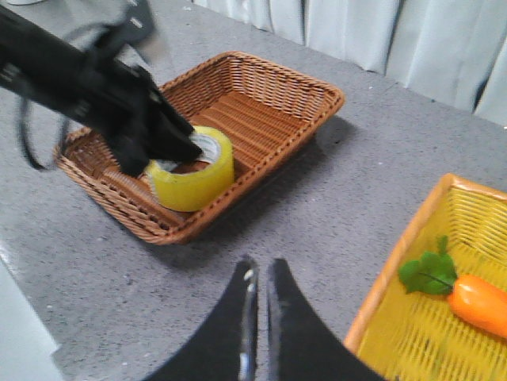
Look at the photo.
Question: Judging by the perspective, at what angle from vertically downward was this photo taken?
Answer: 43 deg.

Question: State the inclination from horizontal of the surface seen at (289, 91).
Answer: 71 deg.

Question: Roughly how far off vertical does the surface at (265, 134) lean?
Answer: 89 deg.

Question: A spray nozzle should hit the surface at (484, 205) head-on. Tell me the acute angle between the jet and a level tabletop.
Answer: 26 deg.

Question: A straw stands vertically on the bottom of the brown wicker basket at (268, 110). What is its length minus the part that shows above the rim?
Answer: 0.057 m.

